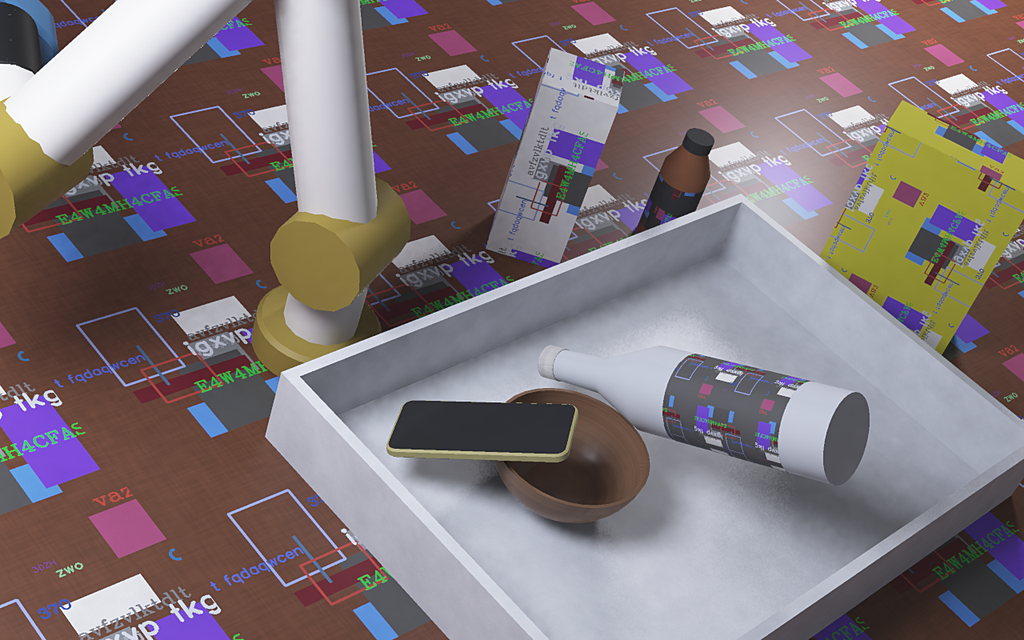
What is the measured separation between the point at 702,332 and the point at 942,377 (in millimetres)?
234

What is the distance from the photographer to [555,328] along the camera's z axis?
154.7cm

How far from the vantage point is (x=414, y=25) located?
6.247ft

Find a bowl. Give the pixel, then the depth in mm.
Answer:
[589,468], 1402 mm

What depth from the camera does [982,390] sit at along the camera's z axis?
153.7 cm

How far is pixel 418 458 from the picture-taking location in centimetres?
136.6

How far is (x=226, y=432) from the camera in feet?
4.37

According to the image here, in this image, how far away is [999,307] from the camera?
5.881 feet

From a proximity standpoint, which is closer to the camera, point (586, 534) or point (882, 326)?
point (586, 534)

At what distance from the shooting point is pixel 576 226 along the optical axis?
1.69m

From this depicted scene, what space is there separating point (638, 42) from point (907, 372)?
25.10 inches

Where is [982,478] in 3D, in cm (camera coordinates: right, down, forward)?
(41.9, 14.1, 143.6)

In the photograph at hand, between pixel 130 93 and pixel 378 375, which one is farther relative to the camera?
pixel 378 375

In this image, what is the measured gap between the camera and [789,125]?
77.53 inches

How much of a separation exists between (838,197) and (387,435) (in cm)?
73.6

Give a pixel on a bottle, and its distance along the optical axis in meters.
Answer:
[679,181], 1.642 meters

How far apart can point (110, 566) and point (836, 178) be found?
1044 mm

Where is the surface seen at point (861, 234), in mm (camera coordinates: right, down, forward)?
(360, -88, 1660)

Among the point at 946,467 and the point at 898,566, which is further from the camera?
the point at 946,467
